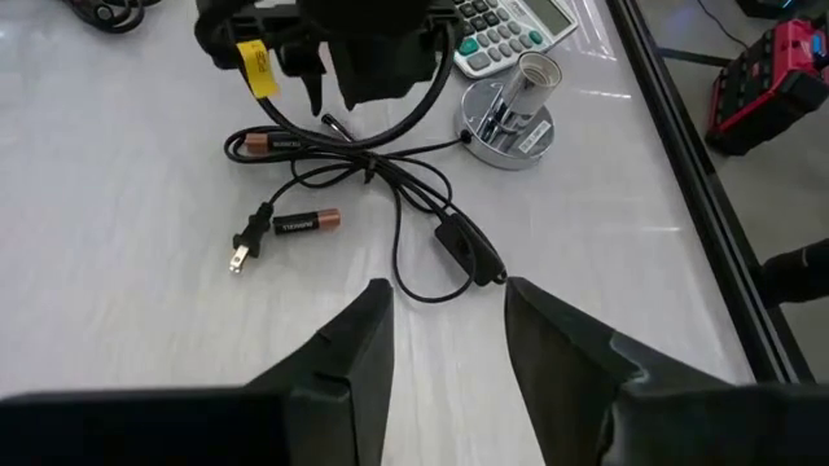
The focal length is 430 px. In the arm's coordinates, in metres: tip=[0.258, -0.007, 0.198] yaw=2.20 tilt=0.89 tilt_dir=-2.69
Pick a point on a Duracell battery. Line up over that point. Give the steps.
Duracell battery: pixel (315, 220)
Spot straight below the gripper: (363, 406)
Offset right in the picture ~ -0.047 m
Offset up in the picture ~ 0.129 m
Picture right, in the arm's axes = (cos(yaw), sin(yaw)) = (cos(2.20), sin(2.20)) = (-0.589, 0.808)
Picture up, in the arm's axes = (-sin(yaw), cos(yaw)) = (-0.808, -0.589)
Move = offset right * picture right + offset up * picture up = -0.047 * (-0.589, 0.808) + 0.129 * (-0.808, -0.589) = (-0.077, -0.114) m
Target = tip + move = (0.258, -0.007) + (-0.077, -0.114) = (0.181, -0.121) m
Distance to move = sqrt((-0.077)**2 + (-0.114)**2) = 0.138 m
Lined up already (within 0.02 m)? 0.138 >= 0.02, so no
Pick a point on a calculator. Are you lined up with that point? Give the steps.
Calculator: pixel (511, 26)
Spot straight below the gripper: (363, 406)
Offset right in the picture ~ 0.132 m
Offset up in the picture ~ 0.387 m
Picture right, in the arm's axes = (cos(yaw), sin(yaw)) = (cos(2.20), sin(2.20)) = (-0.589, 0.808)
Picture up, in the arm's axes = (-sin(yaw), cos(yaw)) = (-0.808, -0.589)
Move = offset right * picture right + offset up * picture up = 0.132 * (-0.589, 0.808) + 0.387 * (-0.808, -0.589) = (-0.390, -0.121) m
Target = tip + move = (0.258, -0.007) + (-0.390, -0.121) = (-0.132, -0.128) m
Distance to move = sqrt((-0.390)**2 + (-0.121)**2) = 0.408 m
Lined up (within 0.02 m)? 0.408 >= 0.02, so no
